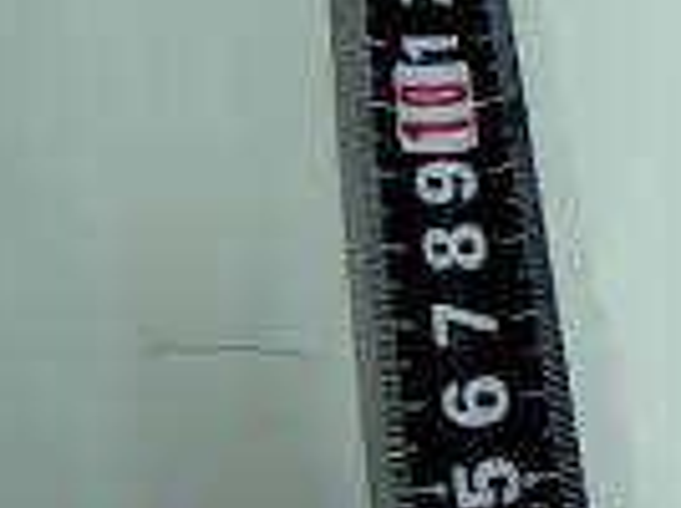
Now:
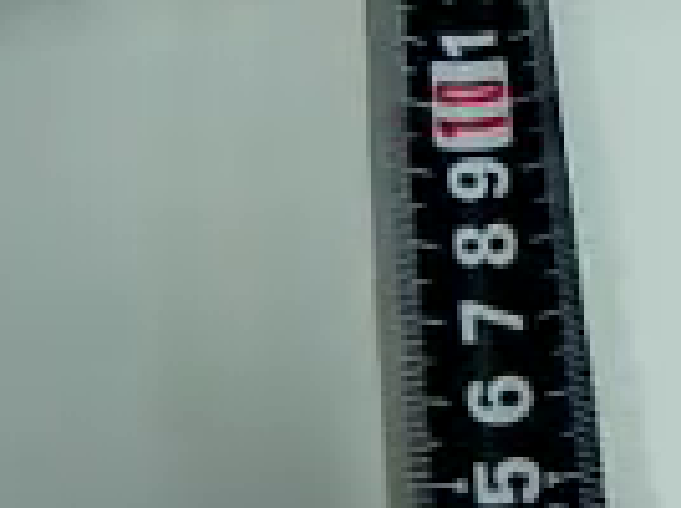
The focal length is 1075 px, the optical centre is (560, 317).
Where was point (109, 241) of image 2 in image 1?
[83, 83]
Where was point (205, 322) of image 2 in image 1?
[173, 145]
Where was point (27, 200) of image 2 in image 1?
[7, 57]
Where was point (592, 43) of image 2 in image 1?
out of view
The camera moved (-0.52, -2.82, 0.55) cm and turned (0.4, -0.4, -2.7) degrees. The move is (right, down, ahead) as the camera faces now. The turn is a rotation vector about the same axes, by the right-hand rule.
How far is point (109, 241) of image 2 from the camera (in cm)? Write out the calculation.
Same point in image 1: (83, 83)
Lens distortion: too large to triangulate
Depth: about 15.2 cm
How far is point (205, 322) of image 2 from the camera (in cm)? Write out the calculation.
Same point in image 1: (173, 145)
Lens distortion: too large to triangulate
Depth: about 14.8 cm
